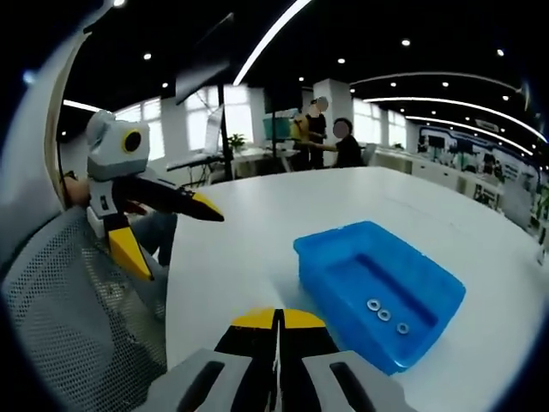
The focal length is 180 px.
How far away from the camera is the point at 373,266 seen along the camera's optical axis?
213 millimetres

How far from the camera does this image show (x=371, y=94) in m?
3.64

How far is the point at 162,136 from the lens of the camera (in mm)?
3136

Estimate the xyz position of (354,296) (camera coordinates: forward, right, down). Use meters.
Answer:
(0.177, 0.087, 0.086)

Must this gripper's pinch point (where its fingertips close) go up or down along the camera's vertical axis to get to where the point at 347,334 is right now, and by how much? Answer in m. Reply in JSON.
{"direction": "down", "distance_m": 0.036}

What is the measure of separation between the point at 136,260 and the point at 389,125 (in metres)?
6.50

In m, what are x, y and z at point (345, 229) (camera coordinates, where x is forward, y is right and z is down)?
(0.220, 0.087, 0.013)

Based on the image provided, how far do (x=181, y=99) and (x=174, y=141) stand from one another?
3230 millimetres

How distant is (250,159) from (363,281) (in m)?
1.99

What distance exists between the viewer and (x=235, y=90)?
10.958 feet

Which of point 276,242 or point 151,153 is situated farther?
point 151,153

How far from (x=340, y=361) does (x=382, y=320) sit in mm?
135

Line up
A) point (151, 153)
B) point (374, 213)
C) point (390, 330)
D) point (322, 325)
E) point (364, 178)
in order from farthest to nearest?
point (151, 153), point (364, 178), point (374, 213), point (390, 330), point (322, 325)

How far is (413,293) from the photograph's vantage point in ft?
0.50

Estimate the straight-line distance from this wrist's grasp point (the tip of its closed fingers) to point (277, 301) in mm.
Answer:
64

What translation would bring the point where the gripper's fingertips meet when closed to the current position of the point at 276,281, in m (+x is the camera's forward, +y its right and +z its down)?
(0.087, -0.005, 0.014)

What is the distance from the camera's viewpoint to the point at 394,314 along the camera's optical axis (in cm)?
14.3

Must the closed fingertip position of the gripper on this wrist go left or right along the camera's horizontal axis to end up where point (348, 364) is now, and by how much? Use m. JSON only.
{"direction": "right", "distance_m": 0.021}

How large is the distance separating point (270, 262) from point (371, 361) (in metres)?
0.18

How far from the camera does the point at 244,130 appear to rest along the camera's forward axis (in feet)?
12.38

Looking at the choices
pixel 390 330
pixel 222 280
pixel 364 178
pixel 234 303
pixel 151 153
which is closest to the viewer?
pixel 390 330

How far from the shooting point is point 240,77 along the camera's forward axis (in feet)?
9.60

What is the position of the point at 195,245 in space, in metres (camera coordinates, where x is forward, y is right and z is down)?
(0.290, -0.142, 0.045)

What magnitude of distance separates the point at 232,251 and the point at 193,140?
13.333 feet

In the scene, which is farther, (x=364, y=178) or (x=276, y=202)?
(x=364, y=178)

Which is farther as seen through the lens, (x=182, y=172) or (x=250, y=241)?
(x=182, y=172)

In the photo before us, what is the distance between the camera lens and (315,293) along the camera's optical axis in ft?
0.57
